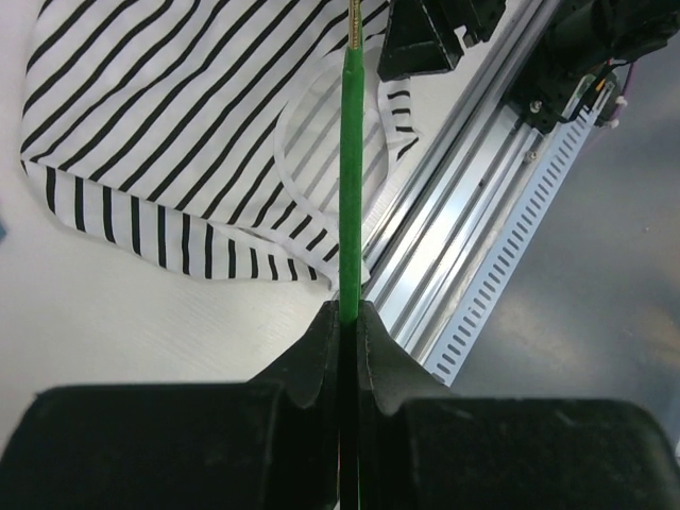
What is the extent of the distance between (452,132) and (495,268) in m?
0.150

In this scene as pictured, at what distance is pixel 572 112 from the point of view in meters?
0.469

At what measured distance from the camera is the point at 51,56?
0.309 m

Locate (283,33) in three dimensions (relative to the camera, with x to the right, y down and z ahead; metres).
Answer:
(-0.052, -0.186, 0.345)

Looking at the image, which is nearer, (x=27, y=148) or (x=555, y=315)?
(x=27, y=148)

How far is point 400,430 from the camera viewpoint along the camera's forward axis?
0.109ft

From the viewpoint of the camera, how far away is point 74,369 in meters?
0.313

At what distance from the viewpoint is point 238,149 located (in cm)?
33.7

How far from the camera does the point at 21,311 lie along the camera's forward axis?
303 millimetres

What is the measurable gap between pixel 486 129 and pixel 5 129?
42.7cm

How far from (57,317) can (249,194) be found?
0.171m

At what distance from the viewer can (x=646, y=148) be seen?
520mm

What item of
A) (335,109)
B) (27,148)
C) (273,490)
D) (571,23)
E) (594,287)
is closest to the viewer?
(273,490)

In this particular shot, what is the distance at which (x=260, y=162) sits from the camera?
0.351 metres

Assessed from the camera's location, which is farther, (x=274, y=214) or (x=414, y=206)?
(x=414, y=206)

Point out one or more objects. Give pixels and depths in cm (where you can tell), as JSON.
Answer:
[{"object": "hanger", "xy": [350, 159]}, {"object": "aluminium rail", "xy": [468, 191], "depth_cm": 43.4}]

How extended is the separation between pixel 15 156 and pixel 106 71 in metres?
0.092

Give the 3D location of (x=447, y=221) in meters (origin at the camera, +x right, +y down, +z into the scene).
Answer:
(0.105, -0.035, 0.425)
